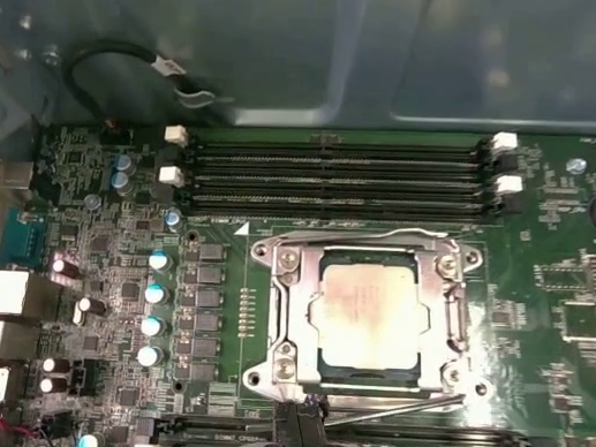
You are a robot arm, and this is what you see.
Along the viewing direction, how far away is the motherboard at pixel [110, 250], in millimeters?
It's about 208 mm away.
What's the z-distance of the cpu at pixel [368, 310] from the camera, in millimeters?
The depth is 195 mm.
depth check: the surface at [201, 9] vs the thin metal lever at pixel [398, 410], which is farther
The thin metal lever at pixel [398, 410].
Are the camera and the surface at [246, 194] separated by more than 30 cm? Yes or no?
no
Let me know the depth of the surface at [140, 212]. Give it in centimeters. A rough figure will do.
Somewhere near 21 cm.
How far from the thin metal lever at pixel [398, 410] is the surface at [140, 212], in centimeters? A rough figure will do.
I get 15 cm.
